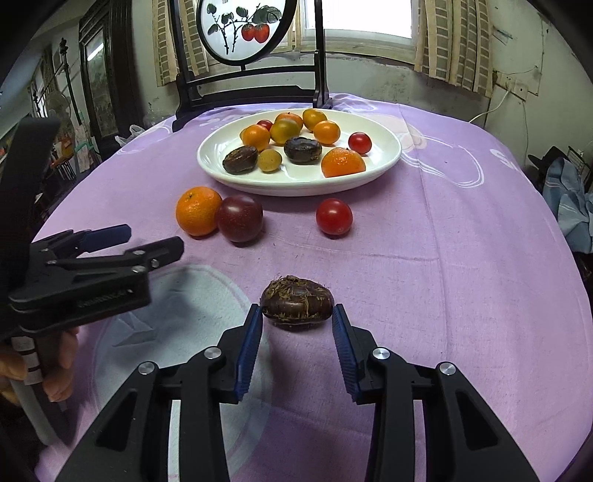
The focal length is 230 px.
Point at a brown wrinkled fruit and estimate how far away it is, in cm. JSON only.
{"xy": [296, 303], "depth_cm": 11.9}
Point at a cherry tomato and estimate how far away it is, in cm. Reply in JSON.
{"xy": [334, 216], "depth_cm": 17.5}
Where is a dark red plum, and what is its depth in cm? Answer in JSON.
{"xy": [239, 218], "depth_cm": 16.7}
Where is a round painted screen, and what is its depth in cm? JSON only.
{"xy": [251, 92], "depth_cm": 40.9}
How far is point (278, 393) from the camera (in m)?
0.113
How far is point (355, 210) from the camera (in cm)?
20.8
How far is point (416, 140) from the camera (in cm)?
29.4
